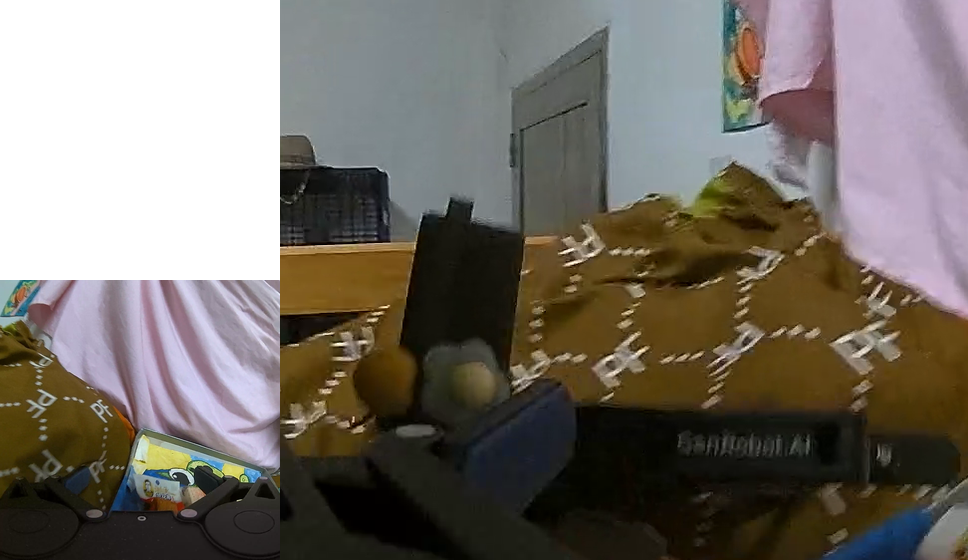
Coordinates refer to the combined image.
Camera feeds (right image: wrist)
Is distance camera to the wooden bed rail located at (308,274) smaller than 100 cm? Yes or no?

Yes

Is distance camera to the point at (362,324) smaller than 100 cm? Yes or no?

Yes

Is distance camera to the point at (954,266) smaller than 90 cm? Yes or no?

Yes

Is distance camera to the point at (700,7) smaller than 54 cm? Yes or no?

No

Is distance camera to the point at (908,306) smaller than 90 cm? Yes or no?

Yes

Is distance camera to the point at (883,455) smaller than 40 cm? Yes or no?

Yes

